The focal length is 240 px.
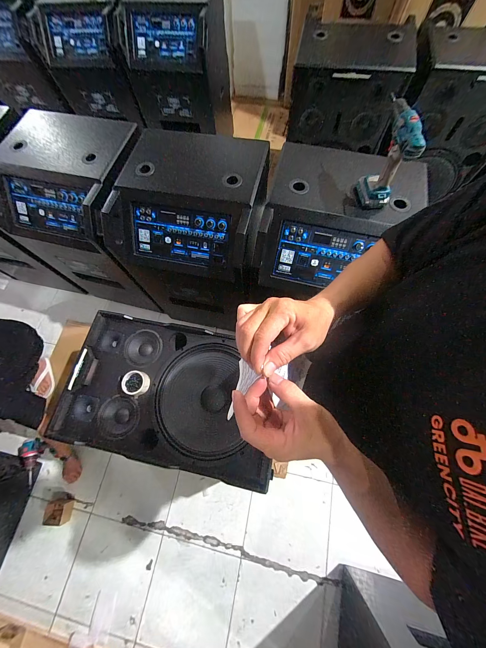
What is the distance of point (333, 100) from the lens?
1167mm

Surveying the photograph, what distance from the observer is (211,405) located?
946 millimetres

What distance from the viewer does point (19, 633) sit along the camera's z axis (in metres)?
1.068

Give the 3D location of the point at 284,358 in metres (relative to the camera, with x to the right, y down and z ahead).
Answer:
(0.046, 0.038, 0.266)

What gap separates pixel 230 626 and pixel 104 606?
602 mm

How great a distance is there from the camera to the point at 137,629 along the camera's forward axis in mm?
1087

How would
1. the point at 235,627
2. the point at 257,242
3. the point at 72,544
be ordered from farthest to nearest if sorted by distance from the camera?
the point at 72,544 → the point at 235,627 → the point at 257,242

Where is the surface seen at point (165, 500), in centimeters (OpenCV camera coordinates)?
(-40.8, 92.2, 124.0)

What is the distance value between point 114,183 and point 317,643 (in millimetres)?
2134

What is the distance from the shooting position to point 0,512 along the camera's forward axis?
1136 millimetres

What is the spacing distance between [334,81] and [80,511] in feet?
8.050

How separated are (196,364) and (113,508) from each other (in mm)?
977

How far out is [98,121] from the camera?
964 millimetres

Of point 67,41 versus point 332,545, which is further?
point 67,41

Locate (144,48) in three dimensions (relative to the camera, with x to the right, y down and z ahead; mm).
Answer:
(-563, -1569, 1352)

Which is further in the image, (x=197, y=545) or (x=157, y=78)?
(x=157, y=78)

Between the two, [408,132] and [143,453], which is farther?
[143,453]

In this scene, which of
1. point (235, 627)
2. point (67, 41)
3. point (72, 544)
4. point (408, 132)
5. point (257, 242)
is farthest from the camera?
point (67, 41)

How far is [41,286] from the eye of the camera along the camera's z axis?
1674 mm

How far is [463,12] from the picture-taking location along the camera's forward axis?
1187 millimetres

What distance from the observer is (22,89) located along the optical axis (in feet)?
5.231

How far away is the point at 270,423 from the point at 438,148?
5.848 feet

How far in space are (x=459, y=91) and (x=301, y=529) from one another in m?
2.178
